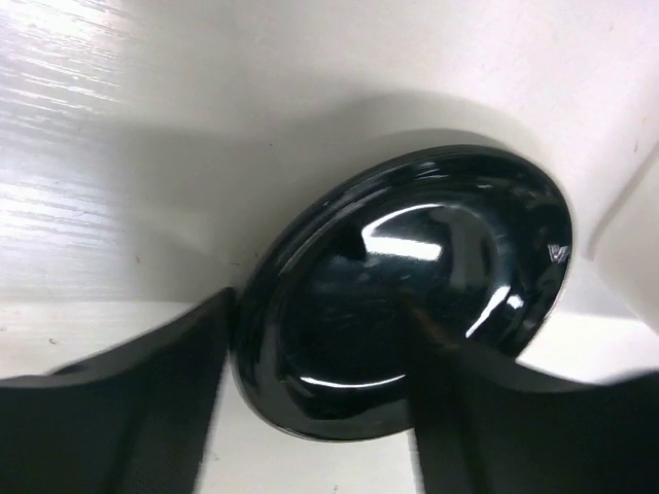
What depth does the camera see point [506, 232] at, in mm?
The depth is 157 mm.

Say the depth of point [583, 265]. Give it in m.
Its depth is about 0.210 m.

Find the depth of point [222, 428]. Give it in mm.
189 mm.

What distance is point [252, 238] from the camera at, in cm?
13.7 cm or so.

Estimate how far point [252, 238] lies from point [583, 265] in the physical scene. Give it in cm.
Best guess: 17.5 cm.

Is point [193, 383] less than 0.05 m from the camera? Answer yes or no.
No.

